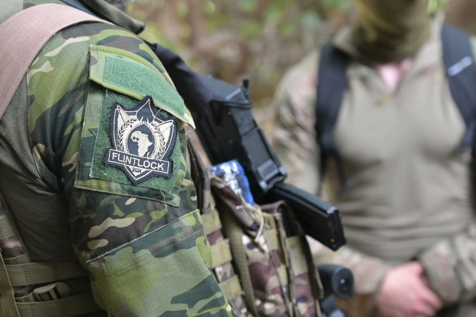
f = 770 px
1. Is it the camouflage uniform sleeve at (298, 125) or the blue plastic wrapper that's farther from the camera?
When the camouflage uniform sleeve at (298, 125) and the blue plastic wrapper are compared by camera distance, the farther is the camouflage uniform sleeve.
